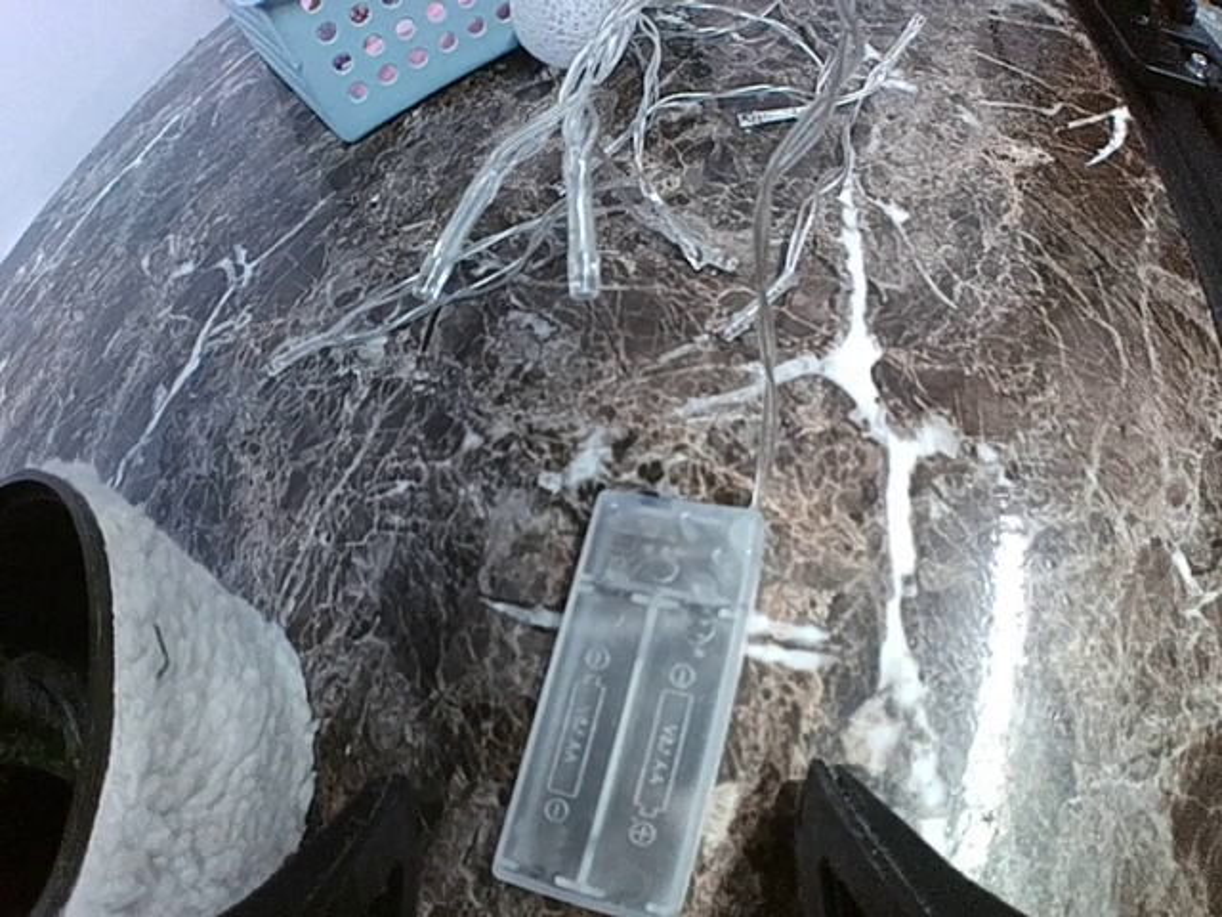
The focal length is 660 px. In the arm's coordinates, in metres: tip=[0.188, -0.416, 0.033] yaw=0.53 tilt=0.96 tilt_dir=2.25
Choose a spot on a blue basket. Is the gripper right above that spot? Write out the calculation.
Blue basket: pixel (363, 58)
Where the gripper would land: (634, 806)
Gap right in the image ≈ -0.090 m
Gap up in the image ≈ 0.251 m
Image right, in the arm's axes = (cos(yaw), sin(yaw)) = (cos(0.53), sin(0.53)) = (0.863, 0.506)
Image up, in the arm's axes = (-sin(yaw), cos(yaw)) = (-0.506, 0.863)
Move = gap right × image right + gap up × image up = -0.090 × (0.863, 0.506) + 0.251 × (-0.506, 0.863) = (-0.205, 0.171) m
New position = tip + move = (0.188, -0.416) + (-0.205, 0.171) = (-0.017, -0.245) m
Length of the move = √((-0.205)² + 0.171²) = 0.267 m
Lined up (within 0.02 m)? 0.267 ≥ 0.02, so no
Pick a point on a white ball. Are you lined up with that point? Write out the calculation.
White ball: pixel (554, 29)
Where the gripper would land: (634, 806)
Gap right in the image ≈ -0.012 m
Gap up in the image ≈ 0.238 m
Image right, in the arm's axes = (cos(yaw), sin(yaw)) = (cos(0.53), sin(0.53)) = (0.863, 0.506)
Image up, in the arm's axes = (-sin(yaw), cos(yaw)) = (-0.506, 0.863)
Move = gap right × image right + gap up × image up = -0.012 × (0.863, 0.506) + 0.238 × (-0.506, 0.863) = (-0.131, 0.199) m
New position = tip + move = (0.188, -0.416) + (-0.131, 0.199) = (0.057, -0.217) m
Length of the move = √((-0.131)² + 0.199²) = 0.238 m
Lined up (within 0.02 m)? 0.238 ≥ 0.02, so no
